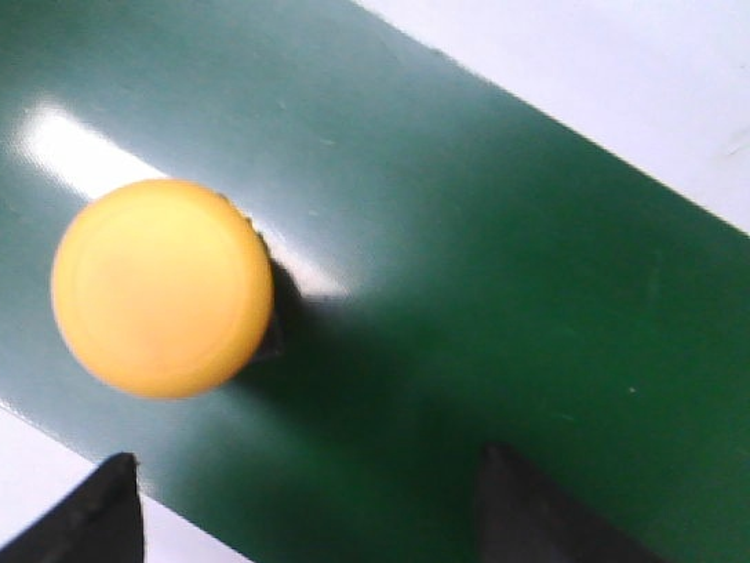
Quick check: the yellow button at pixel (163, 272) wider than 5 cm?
no

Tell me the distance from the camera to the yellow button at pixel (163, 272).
11.7 cm

